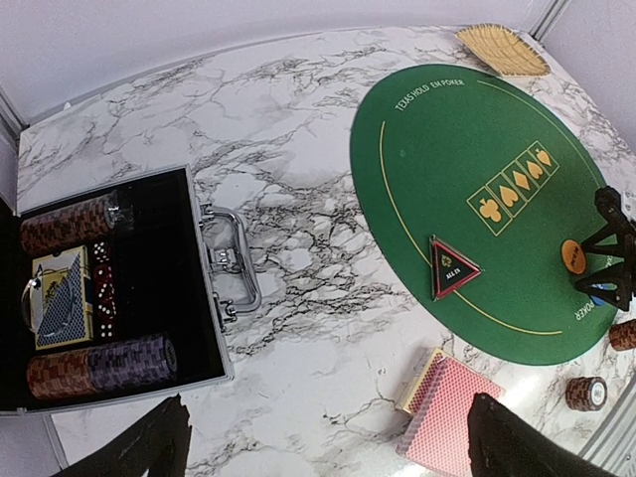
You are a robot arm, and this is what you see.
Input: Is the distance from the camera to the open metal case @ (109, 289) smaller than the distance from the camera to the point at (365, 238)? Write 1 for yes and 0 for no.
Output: 1
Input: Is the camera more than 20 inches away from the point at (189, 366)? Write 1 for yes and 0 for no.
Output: 0
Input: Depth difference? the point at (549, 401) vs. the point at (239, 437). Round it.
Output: 2 inches, approximately.
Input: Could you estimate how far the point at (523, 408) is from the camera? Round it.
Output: Close to 11 inches.
